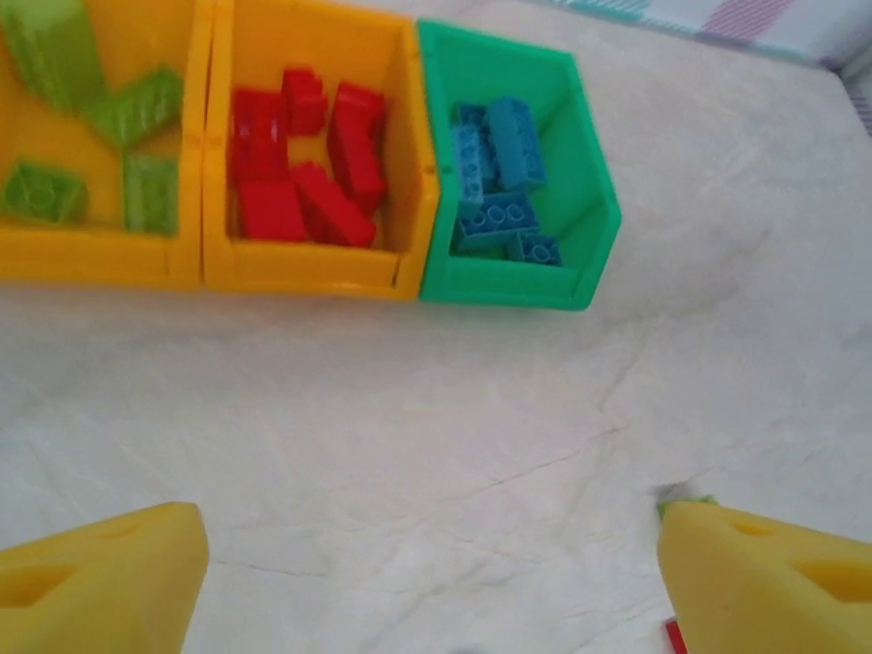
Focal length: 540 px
**Question:** If I drag the blue brick seen at (512, 135) straight away from the small lime green studded brick seen at (49, 33), which way does it move in the image, right or left?
**Answer:** right

**Question:** Cropping in from just one edge, from which edge, bottom or top, would the small lime green studded brick seen at (49, 33) survive longer than the blue brick seen at (512, 135)?
**Answer:** bottom

**Question:** Would someone who claims the small lime green studded brick seen at (49, 33) lies right of the image centre be mistaken?
**Answer:** yes

